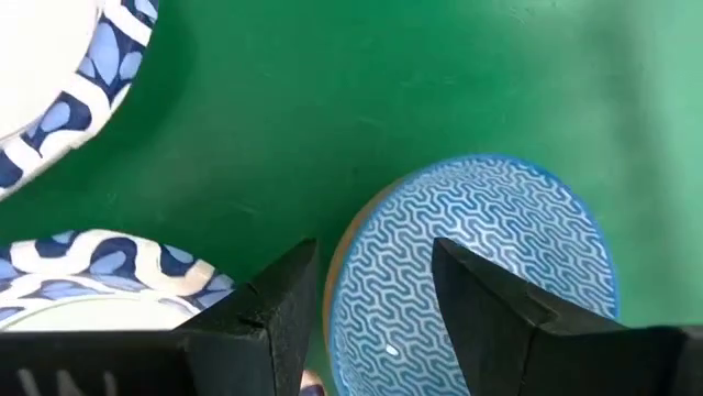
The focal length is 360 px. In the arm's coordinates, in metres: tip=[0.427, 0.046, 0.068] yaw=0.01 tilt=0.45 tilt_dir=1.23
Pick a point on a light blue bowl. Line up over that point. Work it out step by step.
Light blue bowl: at (428, 303)
Where the gripper would land: (373, 255)
Offset right in the image ≈ 0.022 m
Offset up in the image ≈ -0.018 m
Image right, in the arm's axes = (cos(yaw), sin(yaw)) = (cos(0.01), sin(0.01)) = (1.000, 0.010)
Image up, in the arm's axes = (-sin(yaw), cos(yaw)) = (-0.010, 1.000)
Move = offset right · image right + offset up · image up = 0.022 · (1.000, 0.010) + (-0.018) · (-0.010, 1.000) = (0.022, -0.018) m
New position = tip + move = (0.427, 0.046) + (0.022, -0.018) = (0.449, 0.028) m
Length of the move = √(0.022² + (-0.018)²) = 0.028 m
Lined up before the move (within 0.02 m)? 0.028 ≥ 0.02, so no
